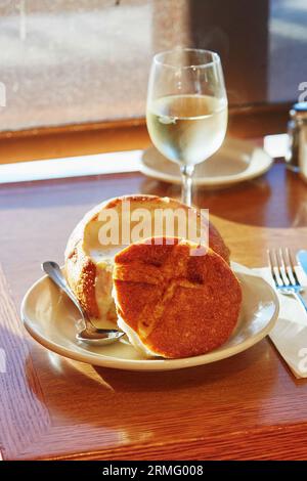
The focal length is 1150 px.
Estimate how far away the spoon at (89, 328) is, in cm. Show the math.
Edges: (42, 263), (117, 340)
Actual size parallel to the image plane ≈ 8.3 cm
Size in pixels = sqrt((117 - 42)^2 + (340 - 263)^2) = 107 px
Depth = focal length * actual size / size in pixels = 1150 * 8.3 / 107 = 89.2 cm
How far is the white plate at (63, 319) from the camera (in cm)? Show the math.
Edges: (22, 321), (278, 315)
Actual size parallel to the image plane ≈ 19.9 cm
Size in pixels = sqrt((278 - 22)^2 + (321 - 315)^2) = 256 px
Depth = focal length * actual size / size in pixels = 1150 * 19.9 / 256 = 89.4 cm
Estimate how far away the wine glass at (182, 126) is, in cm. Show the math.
Edges: (187, 48), (187, 205)
Actual size parallel to the image plane ≈ 15.4 cm
Size in pixels = 205 - 48 = 157 px
Depth = focal length * actual size / size in pixels = 1150 * 15.4 / 157 = 112.8 cm
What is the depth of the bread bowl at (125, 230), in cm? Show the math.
Edges: (69, 284), (202, 211)
Actual size parallel to the image plane ≈ 12.2 cm
Size in pixels = sqrt((202 - 69)^2 + (284 - 211)^2) = 152 px
Depth = focal length * actual size / size in pixels = 1150 * 12.2 / 152 = 92.3 cm
